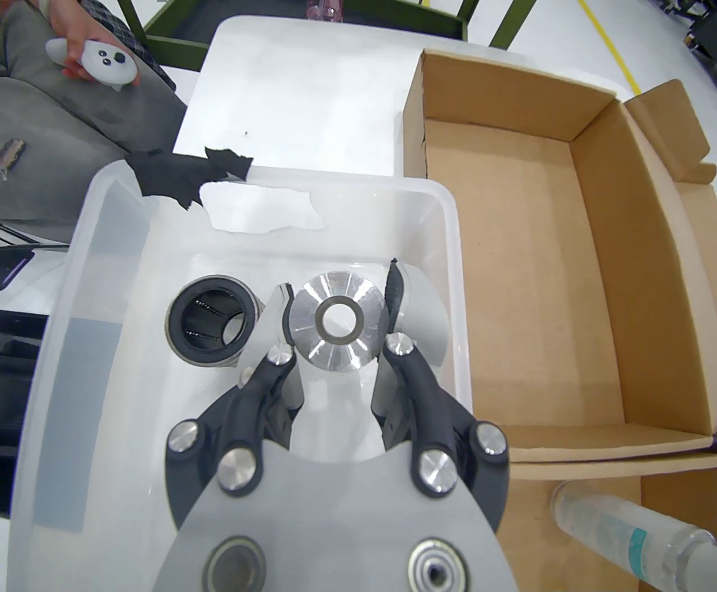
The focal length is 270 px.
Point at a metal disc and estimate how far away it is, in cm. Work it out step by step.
Position in the image: (358, 343)
Edges: (324, 370), (351, 272)
Size in the image = √((351 - 324)² + (370 - 272)²) = 102 px
Real size ≈ 4.2 cm
Distance = focal length · real size / size in the image = 270 · 4.2 / 102 = 11.1 cm
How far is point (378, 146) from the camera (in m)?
0.281
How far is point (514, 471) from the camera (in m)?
0.138
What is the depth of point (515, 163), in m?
0.285
